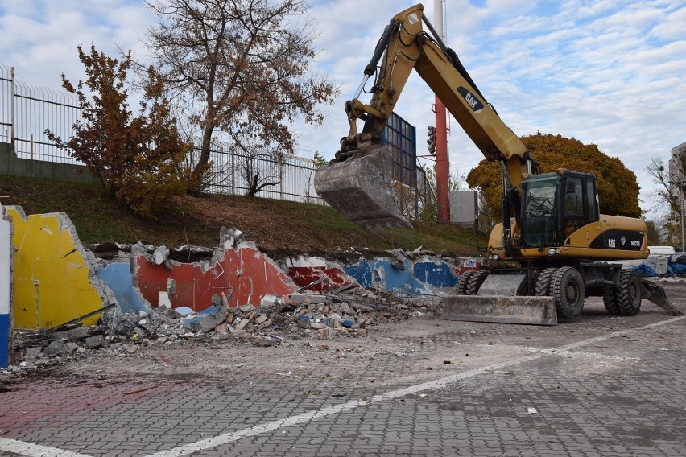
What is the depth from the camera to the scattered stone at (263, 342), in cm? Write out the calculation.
Edge pixels: (252, 342), (273, 342)
True size across the line of sight ≈ 34.9 cm
Size in the image = 273 - 252 = 21 px
Focal length ≈ 650 px
Depth = focal length * true size / size in the image = 650 * 34.9 / 21 = 1080.2 cm
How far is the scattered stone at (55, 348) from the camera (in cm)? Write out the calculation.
Edge pixels: (44, 350), (67, 350)
True size across the line of sight ≈ 34.2 cm
Size in the image = 67 - 44 = 23 px
Depth = focal length * true size / size in the image = 650 * 34.2 / 23 = 966.5 cm
